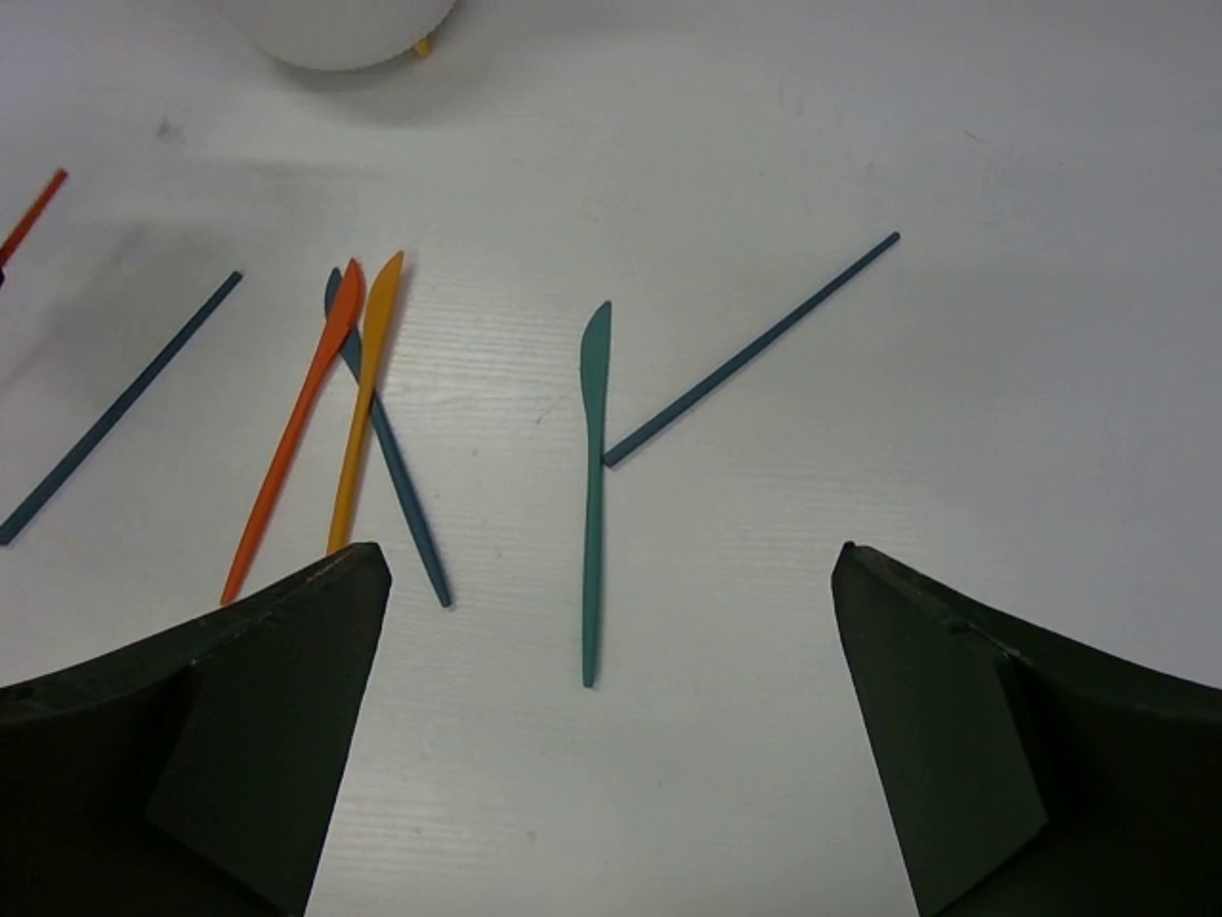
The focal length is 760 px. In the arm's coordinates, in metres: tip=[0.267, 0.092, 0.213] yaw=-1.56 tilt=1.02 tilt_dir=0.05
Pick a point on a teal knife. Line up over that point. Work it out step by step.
Teal knife: at (592, 499)
Where the gripper would land: (640, 573)
Offset right in the image ≈ -0.023 m
Offset up in the image ≈ 0.035 m
Image right, in the arm's axes = (cos(yaw), sin(yaw)) = (cos(-1.56), sin(-1.56)) = (0.011, -1.000)
Image up, in the arm's axes = (-sin(yaw), cos(yaw)) = (1.000, 0.011)
Move = offset right · image right + offset up · image up = -0.023 · (0.011, -1.000) + 0.035 · (1.000, 0.011) = (0.035, 0.023) m
New position = tip + move = (0.267, 0.092) + (0.035, 0.023) = (0.302, 0.115) m
Distance to move = √(0.035² + 0.023²) = 0.042 m
Lined up before the move (within 0.02 m)? 0.042 ≥ 0.02, so no
